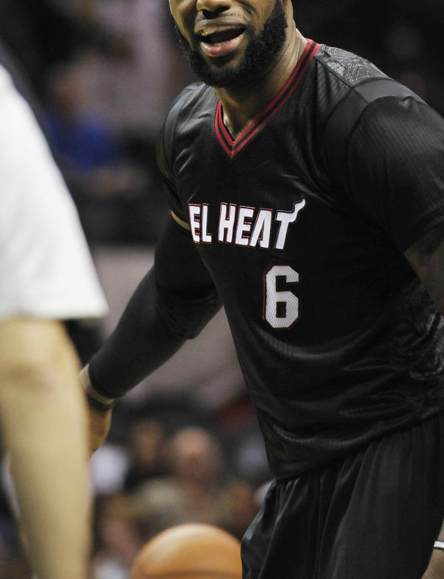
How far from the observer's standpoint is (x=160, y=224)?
1759 cm

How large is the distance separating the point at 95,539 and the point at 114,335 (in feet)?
24.5

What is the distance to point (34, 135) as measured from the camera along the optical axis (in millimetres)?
3539

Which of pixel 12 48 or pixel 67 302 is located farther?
pixel 12 48

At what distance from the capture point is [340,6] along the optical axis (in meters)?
19.8

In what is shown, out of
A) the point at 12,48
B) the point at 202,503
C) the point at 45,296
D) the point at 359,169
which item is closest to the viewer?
the point at 45,296

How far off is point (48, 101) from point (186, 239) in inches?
484

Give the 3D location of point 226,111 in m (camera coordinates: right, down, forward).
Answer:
(0.01, -0.43, 6.43)

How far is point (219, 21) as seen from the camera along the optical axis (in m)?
6.19

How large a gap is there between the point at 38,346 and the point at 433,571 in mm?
2004

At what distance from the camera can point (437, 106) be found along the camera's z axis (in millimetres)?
19699

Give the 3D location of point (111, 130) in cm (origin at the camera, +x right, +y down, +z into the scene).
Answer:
(-79, -114, 1915)

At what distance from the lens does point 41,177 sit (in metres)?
3.51

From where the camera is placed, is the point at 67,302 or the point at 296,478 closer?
the point at 67,302

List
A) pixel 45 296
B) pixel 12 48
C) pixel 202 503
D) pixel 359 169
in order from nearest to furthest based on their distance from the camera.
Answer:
1. pixel 45 296
2. pixel 359 169
3. pixel 202 503
4. pixel 12 48

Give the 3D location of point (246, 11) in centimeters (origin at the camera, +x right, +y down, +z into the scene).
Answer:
(6, -65, 618)

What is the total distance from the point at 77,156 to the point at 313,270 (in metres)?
12.8

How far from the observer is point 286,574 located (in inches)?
240

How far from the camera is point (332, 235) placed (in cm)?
584

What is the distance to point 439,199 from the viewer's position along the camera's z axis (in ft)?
17.6

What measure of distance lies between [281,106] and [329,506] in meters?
0.92

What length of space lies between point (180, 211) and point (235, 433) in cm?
1038

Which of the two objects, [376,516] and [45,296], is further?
[376,516]
